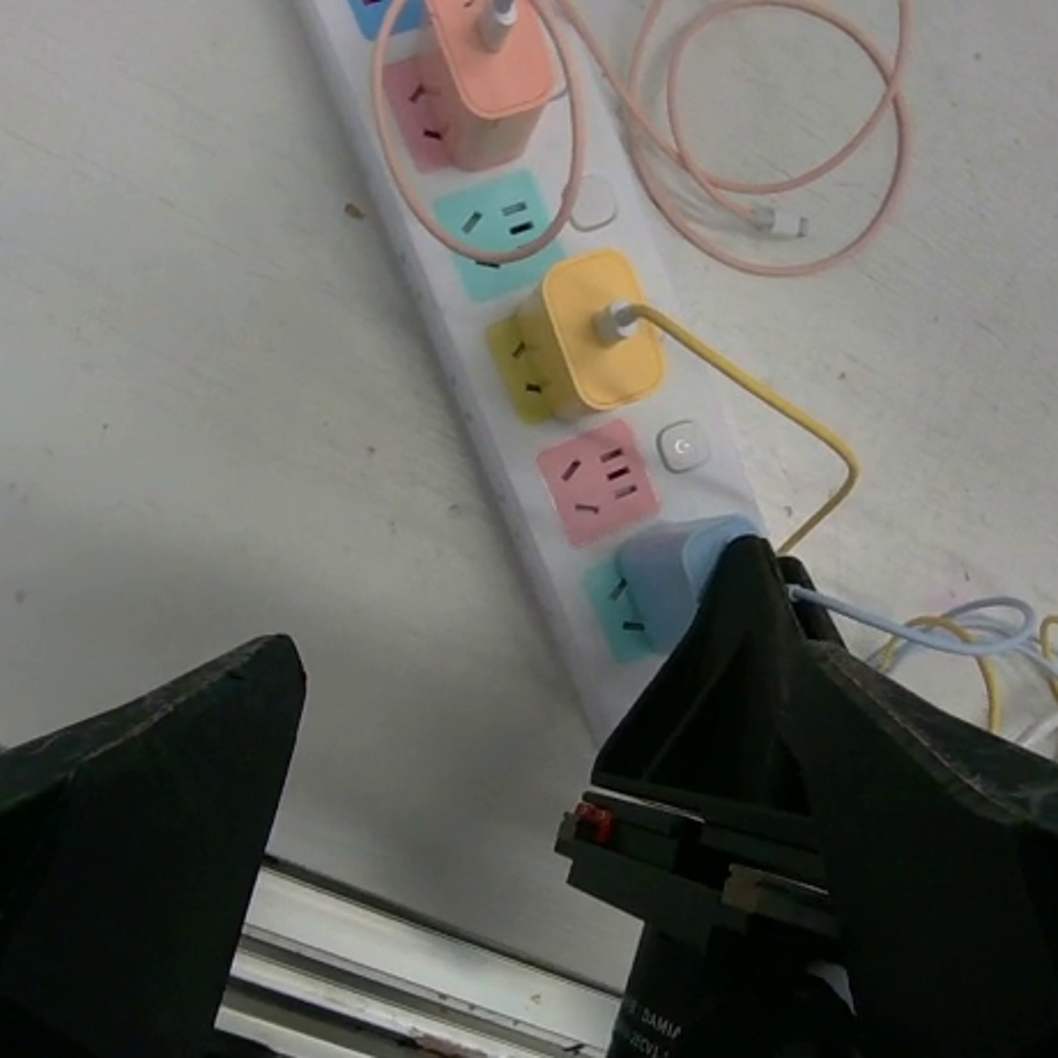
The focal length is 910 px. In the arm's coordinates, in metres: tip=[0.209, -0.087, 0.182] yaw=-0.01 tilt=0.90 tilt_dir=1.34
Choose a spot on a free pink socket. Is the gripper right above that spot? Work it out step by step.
Free pink socket: pixel (599, 481)
Where the gripper would land: (431, 603)
Gap right in the image ≈ 0.056 m
Gap up in the image ≈ 0.043 m
Image right, in the arm's axes = (cos(yaw), sin(yaw)) = (cos(-0.01), sin(-0.01)) = (1.000, -0.010)
Image up, in the arm's axes = (-sin(yaw), cos(yaw)) = (0.010, 1.000)
Move = gap right · image right + gap up · image up = 0.056 · (1.000, -0.010) + 0.043 · (0.010, 1.000) = (0.056, 0.042) m
Goal = tip + move = (0.209, -0.087) + (0.056, 0.042) = (0.265, -0.045) m
Length of the move = √(0.056² + 0.042²) = 0.070 m
Lined up (within 0.02 m)? 0.070 ≥ 0.02, so no
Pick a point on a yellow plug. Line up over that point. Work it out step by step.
Yellow plug: pixel (594, 373)
Where the gripper would land: (431, 603)
Gap right in the image ≈ 0.043 m
Gap up in the image ≈ 0.072 m
Image right, in the arm's axes = (cos(yaw), sin(yaw)) = (cos(-0.01), sin(-0.01)) = (1.000, -0.010)
Image up, in the arm's axes = (-sin(yaw), cos(yaw)) = (0.010, 1.000)
Move = gap right · image right + gap up · image up = 0.043 · (1.000, -0.010) + 0.072 · (0.010, 1.000) = (0.044, 0.072) m
Goal = tip + move = (0.209, -0.087) + (0.044, 0.072) = (0.253, -0.015) m
Length of the move = √(0.044² + 0.072²) = 0.084 m
Lined up to begin with (within 0.02 m)? 0.084 ≥ 0.02, so no
